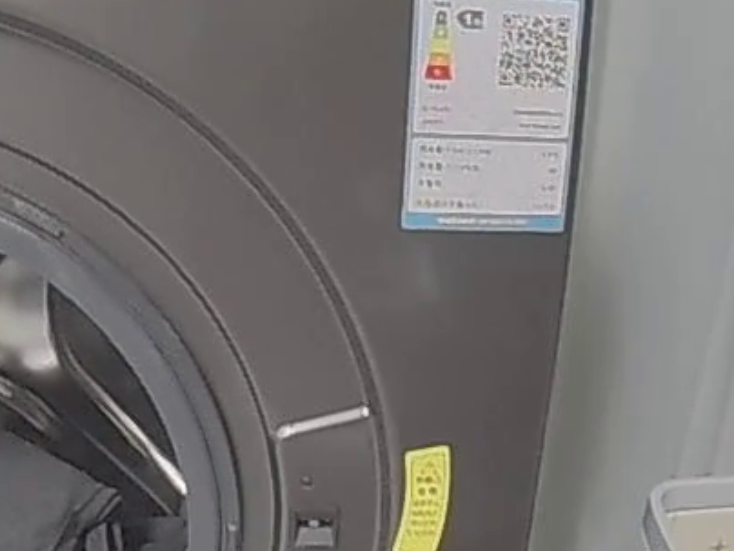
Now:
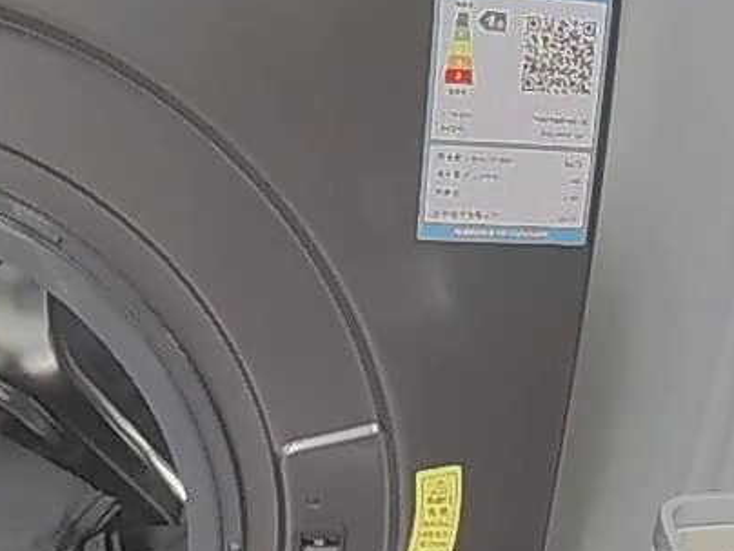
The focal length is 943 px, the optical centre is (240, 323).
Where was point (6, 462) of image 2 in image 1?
[8, 457]
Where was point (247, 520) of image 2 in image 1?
[244, 504]
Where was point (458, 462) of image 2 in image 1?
[446, 443]
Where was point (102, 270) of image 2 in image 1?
[101, 262]
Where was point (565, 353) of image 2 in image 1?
[547, 337]
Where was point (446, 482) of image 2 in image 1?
[434, 463]
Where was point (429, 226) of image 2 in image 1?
[414, 216]
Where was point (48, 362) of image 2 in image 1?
[47, 359]
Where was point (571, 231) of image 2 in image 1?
[549, 219]
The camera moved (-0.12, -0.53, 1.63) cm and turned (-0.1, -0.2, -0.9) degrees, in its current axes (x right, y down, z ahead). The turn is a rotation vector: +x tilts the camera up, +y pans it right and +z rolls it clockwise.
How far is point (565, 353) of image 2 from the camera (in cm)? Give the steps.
Same point in image 1: (547, 337)
Lens distortion: too large to triangulate
Depth by eye ≈ 36.3 cm
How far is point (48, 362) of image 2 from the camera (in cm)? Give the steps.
Same point in image 1: (47, 359)
Lens distortion: small
Corrected for the turn = (47, 359) rotated by (0.1, 0.2, 0.9) degrees = (50, 354)
Shift in y = 354 - 362 = -8 px, too small to triangulate
Depth by eye ≈ 67.7 cm
